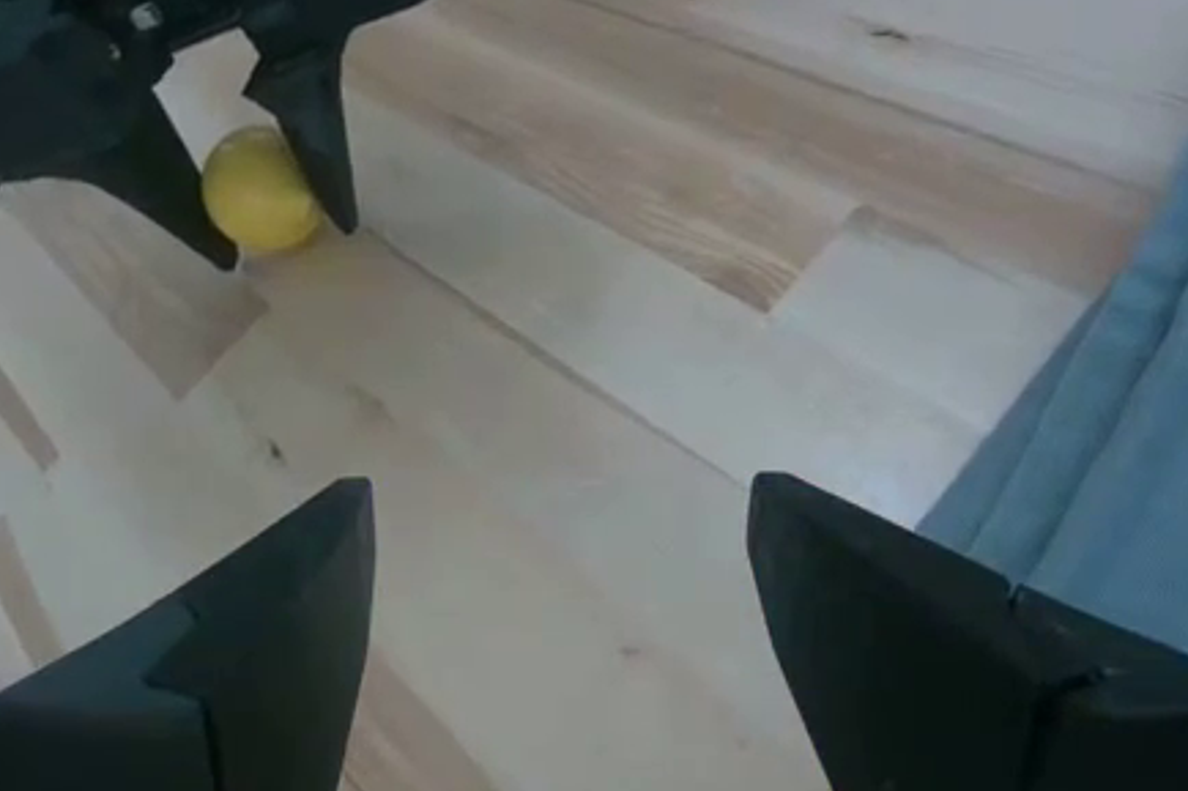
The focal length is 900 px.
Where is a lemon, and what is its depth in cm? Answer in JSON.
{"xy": [258, 190], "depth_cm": 29.9}
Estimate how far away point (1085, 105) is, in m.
0.241
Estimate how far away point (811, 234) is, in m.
0.253
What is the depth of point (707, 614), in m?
0.213
